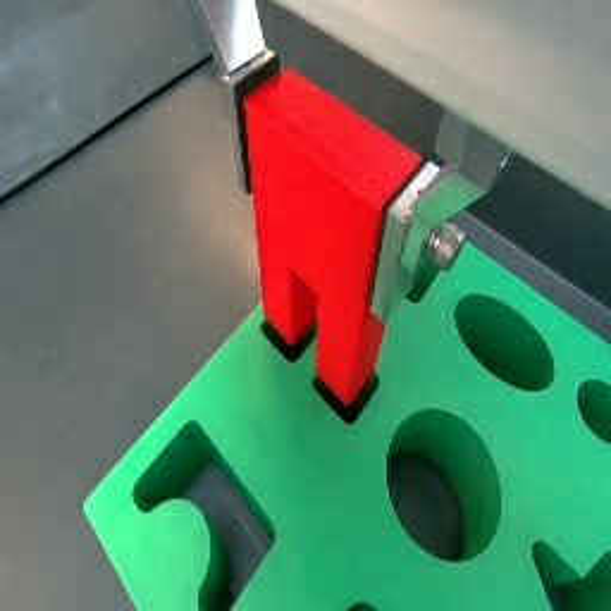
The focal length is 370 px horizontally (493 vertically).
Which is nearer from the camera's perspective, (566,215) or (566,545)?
(566,545)

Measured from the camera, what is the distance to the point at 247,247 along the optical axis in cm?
30.0

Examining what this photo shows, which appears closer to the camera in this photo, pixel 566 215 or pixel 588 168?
pixel 588 168

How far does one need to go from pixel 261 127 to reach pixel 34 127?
31.7 centimetres

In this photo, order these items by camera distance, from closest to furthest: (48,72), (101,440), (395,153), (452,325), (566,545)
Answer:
(395,153) < (566,545) < (452,325) < (101,440) < (48,72)

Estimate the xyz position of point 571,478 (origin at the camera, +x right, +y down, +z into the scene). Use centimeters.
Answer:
(12.6, 6.0, 17.0)

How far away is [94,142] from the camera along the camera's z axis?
363 millimetres

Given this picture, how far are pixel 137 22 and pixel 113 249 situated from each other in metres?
0.203

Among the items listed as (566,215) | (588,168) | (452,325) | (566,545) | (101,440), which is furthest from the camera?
(566,215)

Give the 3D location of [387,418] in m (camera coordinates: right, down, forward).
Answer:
(0.044, 0.042, 0.184)

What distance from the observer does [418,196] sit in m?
0.104

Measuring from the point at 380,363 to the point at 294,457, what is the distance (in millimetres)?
59

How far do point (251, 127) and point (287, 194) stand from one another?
0.022m

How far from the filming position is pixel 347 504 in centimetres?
16.7

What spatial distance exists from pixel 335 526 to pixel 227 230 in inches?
7.98

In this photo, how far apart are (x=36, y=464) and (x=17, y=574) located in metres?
0.045

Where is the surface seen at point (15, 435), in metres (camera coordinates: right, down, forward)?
(-0.179, 0.062, 0.233)

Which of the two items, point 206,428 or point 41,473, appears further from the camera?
point 41,473

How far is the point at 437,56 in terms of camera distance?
71 mm

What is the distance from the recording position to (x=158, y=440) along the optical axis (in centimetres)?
18.1

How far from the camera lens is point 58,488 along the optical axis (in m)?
0.219

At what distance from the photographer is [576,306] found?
0.271 meters

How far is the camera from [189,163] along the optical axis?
1.136ft
